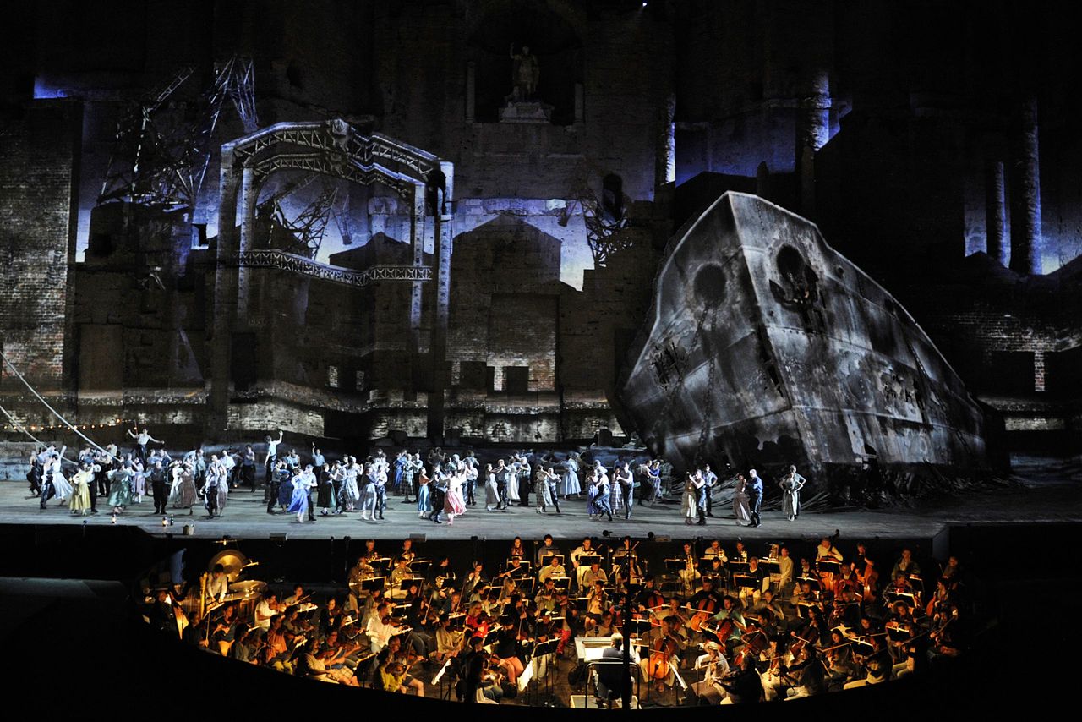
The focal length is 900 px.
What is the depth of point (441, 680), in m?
7.57
